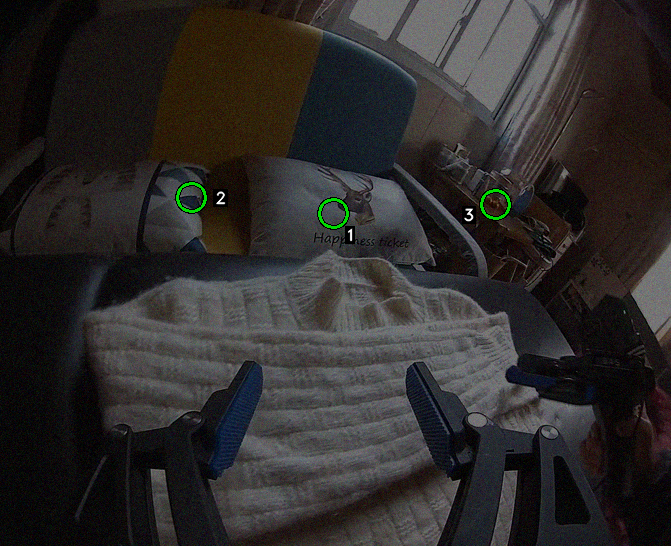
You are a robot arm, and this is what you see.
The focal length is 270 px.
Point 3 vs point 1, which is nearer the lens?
point 1

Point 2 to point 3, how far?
1278 mm

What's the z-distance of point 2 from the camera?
487 mm

